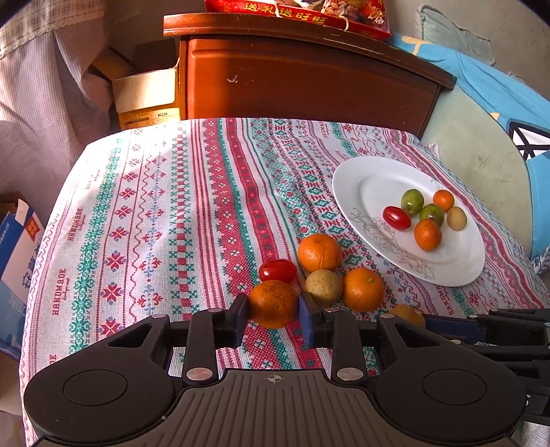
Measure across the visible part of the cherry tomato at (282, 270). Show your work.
Actual size ≈ 2.6 cm
Edge pixels: (259, 268), (297, 272)
Size in the image = √((297 - 259)² + (272 - 268)²) = 38 px
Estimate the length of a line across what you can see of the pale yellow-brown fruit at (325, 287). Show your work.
Actual size ≈ 2.6 cm
Edge pixels: (312, 272), (337, 302)
Size in the image = √((337 - 312)² + (302 - 272)²) = 39 px
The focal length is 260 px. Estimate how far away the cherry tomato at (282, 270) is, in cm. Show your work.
Distance from the camera = focal length · actual size / size in the image = 260 · 2.6 / 38 = 17.8 cm
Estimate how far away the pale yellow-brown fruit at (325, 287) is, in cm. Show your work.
Distance from the camera = focal length · actual size / size in the image = 260 · 2.6 / 39 = 17.3 cm
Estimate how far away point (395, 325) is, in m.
0.085
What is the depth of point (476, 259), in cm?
21.6
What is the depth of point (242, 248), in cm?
19.6
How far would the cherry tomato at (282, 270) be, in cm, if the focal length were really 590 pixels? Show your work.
Distance from the camera = focal length · actual size / size in the image = 590 · 2.6 / 38 = 40.4 cm
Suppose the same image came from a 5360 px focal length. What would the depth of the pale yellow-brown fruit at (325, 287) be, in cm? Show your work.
Distance from the camera = focal length · actual size / size in the image = 5360 · 2.6 / 39 = 357.3 cm
